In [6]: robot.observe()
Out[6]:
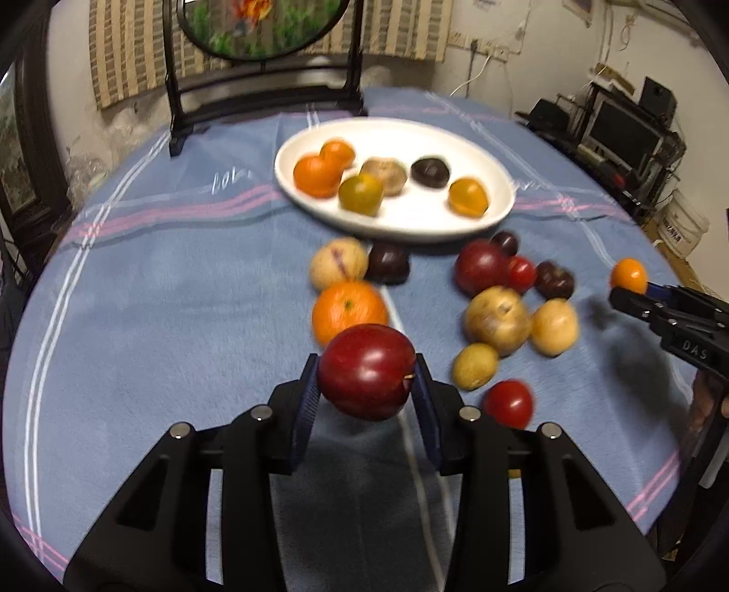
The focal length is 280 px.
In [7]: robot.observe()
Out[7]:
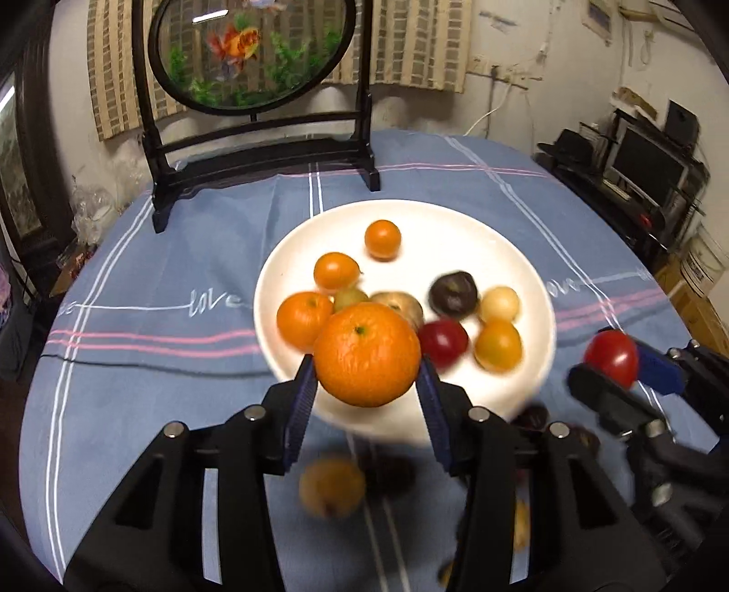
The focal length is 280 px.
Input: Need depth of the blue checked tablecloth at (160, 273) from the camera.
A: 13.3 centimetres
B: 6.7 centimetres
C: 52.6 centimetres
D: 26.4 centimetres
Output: D
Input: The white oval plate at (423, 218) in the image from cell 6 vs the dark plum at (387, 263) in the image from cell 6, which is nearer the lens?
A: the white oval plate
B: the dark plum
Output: B
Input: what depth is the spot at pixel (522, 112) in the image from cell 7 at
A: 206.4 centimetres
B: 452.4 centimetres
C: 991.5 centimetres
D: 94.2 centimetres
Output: D
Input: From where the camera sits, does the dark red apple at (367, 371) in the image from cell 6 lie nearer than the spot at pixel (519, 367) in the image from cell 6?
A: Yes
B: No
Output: A
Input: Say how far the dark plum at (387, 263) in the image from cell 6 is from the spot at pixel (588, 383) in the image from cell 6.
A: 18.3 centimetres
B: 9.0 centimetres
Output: A
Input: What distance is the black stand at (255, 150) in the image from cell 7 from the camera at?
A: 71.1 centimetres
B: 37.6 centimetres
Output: B
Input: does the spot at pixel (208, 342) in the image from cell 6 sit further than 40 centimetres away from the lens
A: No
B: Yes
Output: A
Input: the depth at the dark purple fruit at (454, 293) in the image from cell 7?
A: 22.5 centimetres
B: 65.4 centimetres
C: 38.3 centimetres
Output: A
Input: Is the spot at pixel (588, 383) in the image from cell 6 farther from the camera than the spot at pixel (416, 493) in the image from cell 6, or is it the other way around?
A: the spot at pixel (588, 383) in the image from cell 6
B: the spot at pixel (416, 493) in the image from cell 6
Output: A
